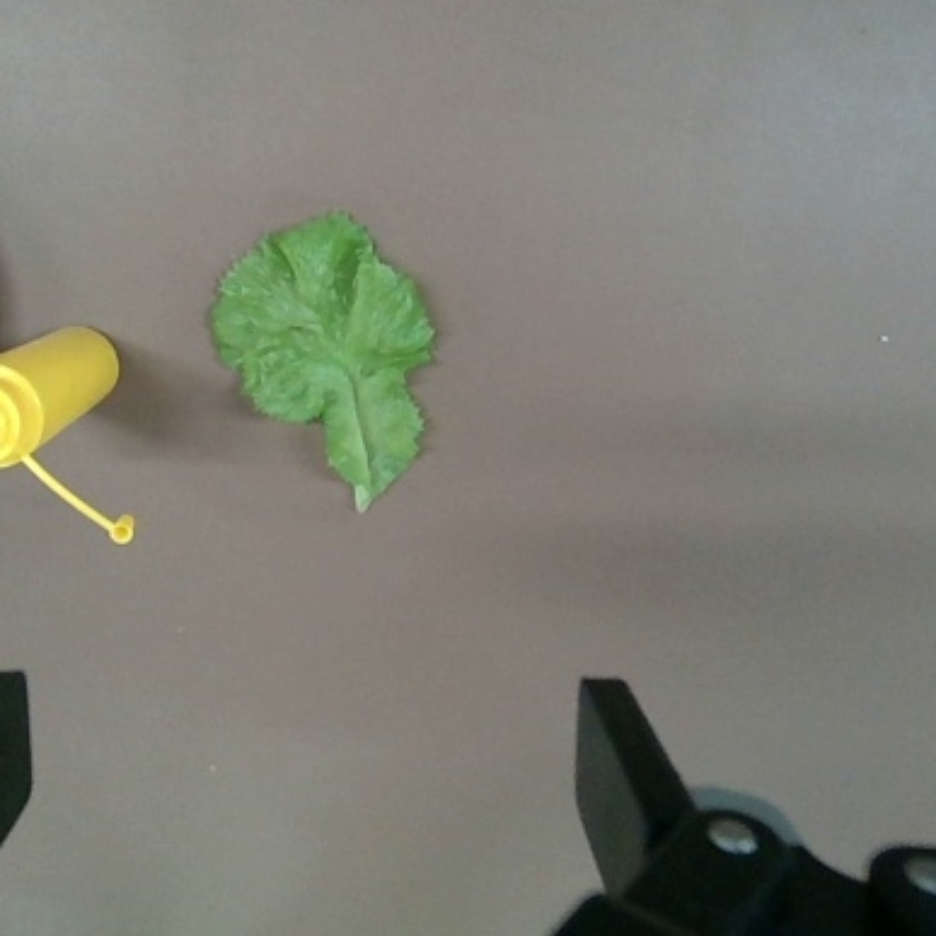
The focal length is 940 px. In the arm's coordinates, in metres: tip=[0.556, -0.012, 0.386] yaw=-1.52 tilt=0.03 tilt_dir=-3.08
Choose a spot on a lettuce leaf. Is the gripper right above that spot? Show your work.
Lettuce leaf: pixel (325, 344)
Going straight down, the gripper lands at: (347, 369)
Offset right in the image ~ -0.012 m
Offset up in the image ~ 0.014 m
Image right, in the arm's axes = (cos(yaw), sin(yaw)) = (cos(-1.52), sin(-1.52)) = (0.051, -0.999)
Image up, in the arm's axes = (-sin(yaw), cos(yaw)) = (0.999, 0.051)
Move = offset right * image right + offset up * image up = -0.012 * (0.051, -0.999) + 0.014 * (0.999, 0.051) = (0.013, 0.013) m
Target = tip + move = (0.556, -0.012) + (0.013, 0.013) = (0.569, 0.001) m
Length of the move = sqrt(0.013**2 + 0.013**2) = 0.018 m
Lined up (within 0.02 m)? 0.018 < 0.02, so yes
